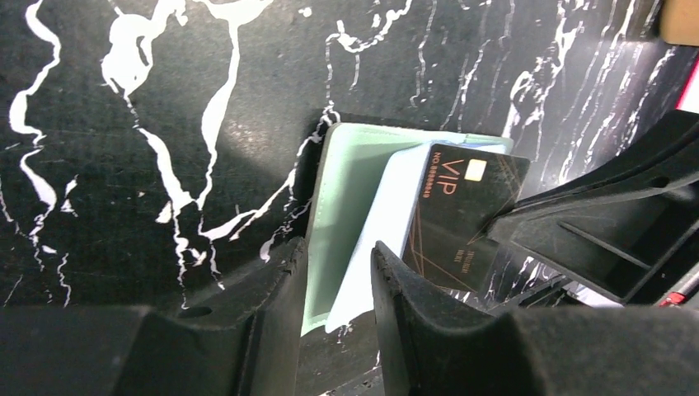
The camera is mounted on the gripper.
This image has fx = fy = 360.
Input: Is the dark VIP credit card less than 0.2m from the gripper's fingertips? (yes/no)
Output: Yes
